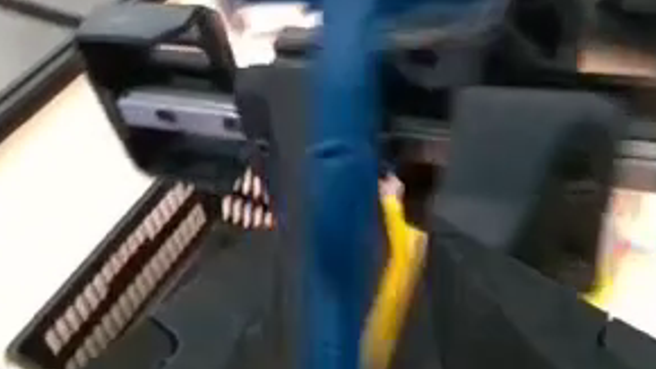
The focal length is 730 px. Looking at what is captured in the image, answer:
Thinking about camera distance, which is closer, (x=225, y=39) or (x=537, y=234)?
(x=537, y=234)

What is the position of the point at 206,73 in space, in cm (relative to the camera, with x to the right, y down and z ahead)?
(-3.1, -2.8, 18.5)

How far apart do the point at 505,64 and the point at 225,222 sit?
293 mm

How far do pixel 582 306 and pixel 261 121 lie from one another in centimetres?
8.9

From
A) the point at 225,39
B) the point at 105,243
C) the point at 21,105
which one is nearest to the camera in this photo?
the point at 225,39

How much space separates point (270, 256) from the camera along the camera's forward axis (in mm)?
95

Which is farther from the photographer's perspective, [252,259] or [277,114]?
[277,114]

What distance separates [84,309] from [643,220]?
0.308 meters

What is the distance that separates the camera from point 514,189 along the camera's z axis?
13.3 cm

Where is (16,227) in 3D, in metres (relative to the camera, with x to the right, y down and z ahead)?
(-0.191, 0.026, 0.442)

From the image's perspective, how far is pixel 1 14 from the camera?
2268mm

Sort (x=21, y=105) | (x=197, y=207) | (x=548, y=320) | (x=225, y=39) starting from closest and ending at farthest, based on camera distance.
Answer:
(x=548, y=320) < (x=225, y=39) < (x=197, y=207) < (x=21, y=105)

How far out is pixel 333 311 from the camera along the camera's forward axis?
0.122 metres

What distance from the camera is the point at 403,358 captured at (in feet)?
0.418

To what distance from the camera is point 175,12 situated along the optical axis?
6.93 inches

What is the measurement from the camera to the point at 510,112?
0.449 feet

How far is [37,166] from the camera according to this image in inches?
18.85

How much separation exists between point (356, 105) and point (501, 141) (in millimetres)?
29

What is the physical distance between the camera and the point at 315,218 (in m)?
0.126

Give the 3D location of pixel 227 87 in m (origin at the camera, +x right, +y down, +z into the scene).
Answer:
(-0.026, -0.025, 0.187)

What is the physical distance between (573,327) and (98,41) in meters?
0.140

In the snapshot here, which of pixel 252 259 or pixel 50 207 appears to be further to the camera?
pixel 50 207

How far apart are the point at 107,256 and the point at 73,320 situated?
0.113 feet
